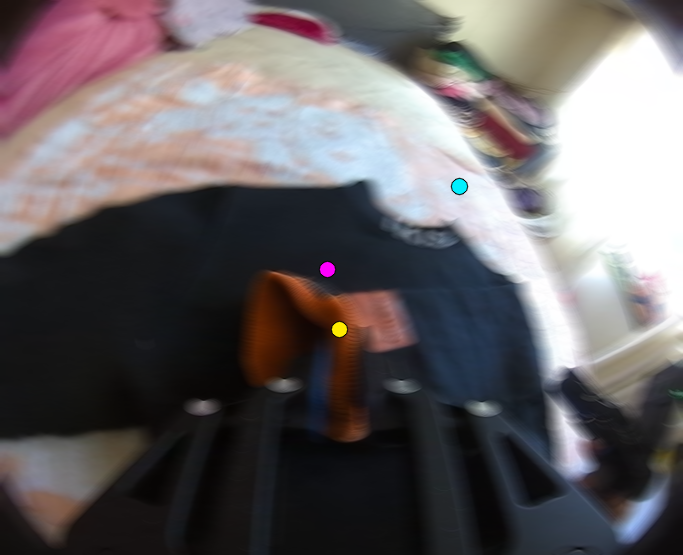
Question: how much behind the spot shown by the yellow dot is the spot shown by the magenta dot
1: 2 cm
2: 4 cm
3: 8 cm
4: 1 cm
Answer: 3

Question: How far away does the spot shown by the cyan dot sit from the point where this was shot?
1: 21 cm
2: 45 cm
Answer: 2

